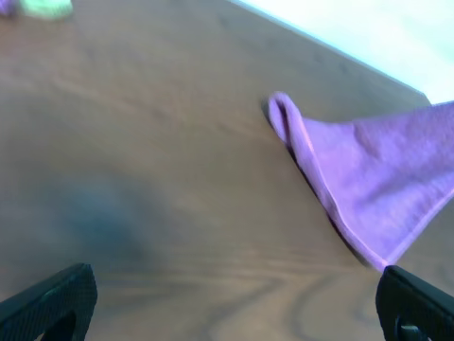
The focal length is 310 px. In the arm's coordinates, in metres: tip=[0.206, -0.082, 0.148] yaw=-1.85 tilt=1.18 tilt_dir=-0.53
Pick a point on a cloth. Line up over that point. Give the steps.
Cloth: at (387, 166)
Spot straight below the gripper: below the picture
Gap right in the picture ≈ 0.306 m
Gap up in the picture ≈ 0.238 m
Picture right, in the arm's axes = (cos(yaw), sin(yaw)) = (cos(-1.85), sin(-1.85)) = (-0.276, -0.961)
Picture up, in the arm's axes = (-sin(yaw), cos(yaw)) = (0.961, -0.276)
Move = gap right × picture right + gap up × picture up = 0.306 × (-0.276, -0.961) + 0.238 × (0.961, -0.276) = (0.144, -0.360) m
Target = tip + move = (0.206, -0.082) + (0.144, -0.360) = (0.350, -0.442) m
Length of the move = √(0.144² + (-0.360)²) = 0.388 m
Lined up already (within 0.02 m)? 0.388 ≥ 0.02, so no
